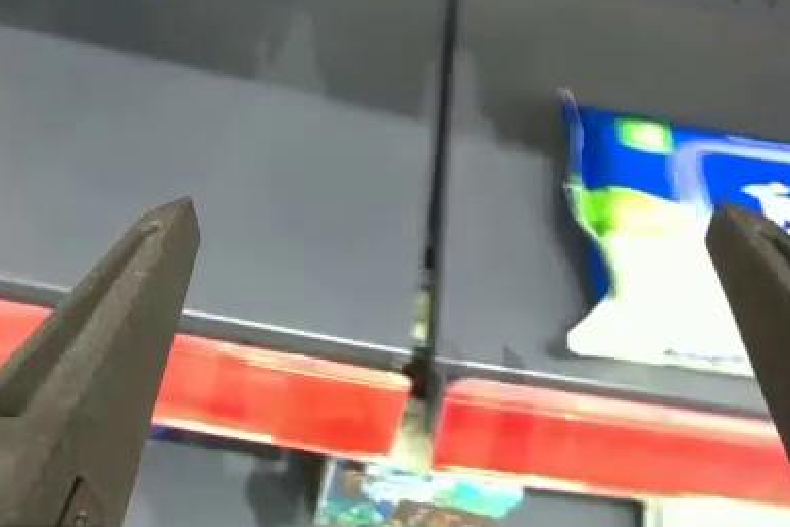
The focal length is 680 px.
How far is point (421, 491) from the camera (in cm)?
47.6
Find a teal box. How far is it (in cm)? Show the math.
Position in the image: (427, 509)
Edge pixels: (323, 486), (497, 521)
Apparent size = √((497 - 323)² + (521 - 486)²) = 177 px
True size ≈ 13.5 cm
Depth = focal length × true size / apparent size = 680 × 13.5 / 177 = 51.9 cm
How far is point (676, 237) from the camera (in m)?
0.260
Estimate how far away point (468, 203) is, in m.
0.309
